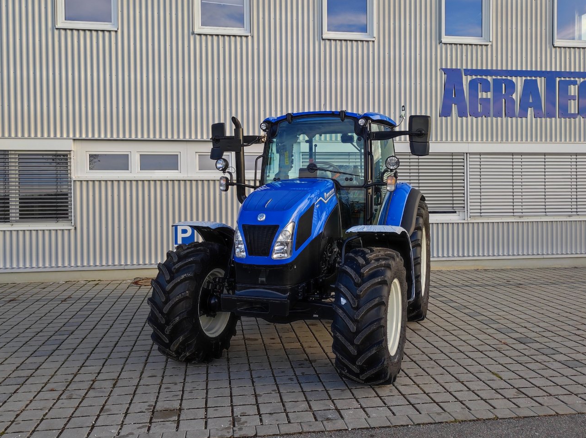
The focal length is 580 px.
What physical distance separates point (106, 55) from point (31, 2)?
4.82 ft

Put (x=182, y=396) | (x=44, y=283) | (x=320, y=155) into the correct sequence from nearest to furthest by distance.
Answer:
(x=182, y=396) < (x=320, y=155) < (x=44, y=283)

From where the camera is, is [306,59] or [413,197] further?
[306,59]

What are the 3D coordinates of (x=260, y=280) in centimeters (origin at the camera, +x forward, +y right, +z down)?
(482, -27, 51)

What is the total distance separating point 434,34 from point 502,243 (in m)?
4.20

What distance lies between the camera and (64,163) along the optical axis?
9819 mm

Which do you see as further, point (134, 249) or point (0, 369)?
point (134, 249)

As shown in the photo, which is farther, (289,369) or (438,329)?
(438,329)

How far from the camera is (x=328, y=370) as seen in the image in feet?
16.6

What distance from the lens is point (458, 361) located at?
17.6 feet

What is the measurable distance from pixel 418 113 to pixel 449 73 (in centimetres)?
101

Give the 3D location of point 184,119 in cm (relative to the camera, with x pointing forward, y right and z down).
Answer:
(1003, -190, -174)

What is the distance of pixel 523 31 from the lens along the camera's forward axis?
1096 centimetres

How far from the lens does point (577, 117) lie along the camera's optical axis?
11.2 m

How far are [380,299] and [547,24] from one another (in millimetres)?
9006

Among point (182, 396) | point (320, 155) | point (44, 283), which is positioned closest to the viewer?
point (182, 396)

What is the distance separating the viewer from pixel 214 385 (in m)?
4.76

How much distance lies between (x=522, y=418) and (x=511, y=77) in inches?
333

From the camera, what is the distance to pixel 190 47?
1004 cm

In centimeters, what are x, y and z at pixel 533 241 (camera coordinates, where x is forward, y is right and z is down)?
(1119, 468, 44)

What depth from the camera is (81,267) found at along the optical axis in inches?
390

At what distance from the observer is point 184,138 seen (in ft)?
32.8

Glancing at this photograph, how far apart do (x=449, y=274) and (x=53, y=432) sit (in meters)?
7.94
